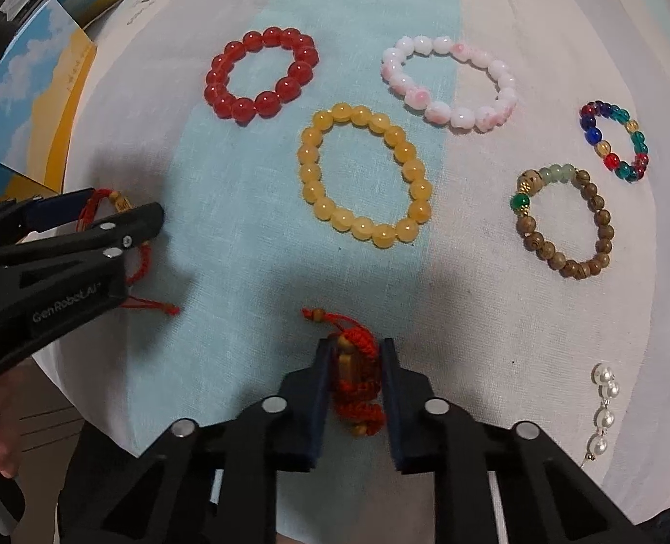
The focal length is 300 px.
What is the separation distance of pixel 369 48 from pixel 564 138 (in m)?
0.123

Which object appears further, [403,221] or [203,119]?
[203,119]

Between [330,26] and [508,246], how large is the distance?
169 millimetres

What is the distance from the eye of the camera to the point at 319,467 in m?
0.117

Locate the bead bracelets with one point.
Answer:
(364, 176)

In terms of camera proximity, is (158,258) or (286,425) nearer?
(286,425)

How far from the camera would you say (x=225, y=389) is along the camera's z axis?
12.7cm

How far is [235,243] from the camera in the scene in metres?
0.134

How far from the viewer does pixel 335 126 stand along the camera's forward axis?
13.4 centimetres

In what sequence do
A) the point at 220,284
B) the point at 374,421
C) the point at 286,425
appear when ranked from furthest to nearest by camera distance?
the point at 220,284 > the point at 374,421 > the point at 286,425

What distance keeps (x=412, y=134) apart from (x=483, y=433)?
12.6 centimetres

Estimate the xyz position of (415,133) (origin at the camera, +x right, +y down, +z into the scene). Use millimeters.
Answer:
(37, -66, 128)

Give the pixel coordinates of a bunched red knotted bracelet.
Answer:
(357,387)

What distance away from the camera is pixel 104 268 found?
0.080m

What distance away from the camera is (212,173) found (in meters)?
0.140

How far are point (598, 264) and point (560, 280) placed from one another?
2.4 centimetres

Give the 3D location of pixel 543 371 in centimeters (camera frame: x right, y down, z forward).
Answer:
(9.6, 4.6, 10.8)

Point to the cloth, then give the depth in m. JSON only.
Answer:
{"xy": [234, 261], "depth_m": 0.133}

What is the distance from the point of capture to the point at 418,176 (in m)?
0.122

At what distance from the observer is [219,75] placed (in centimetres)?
14.4
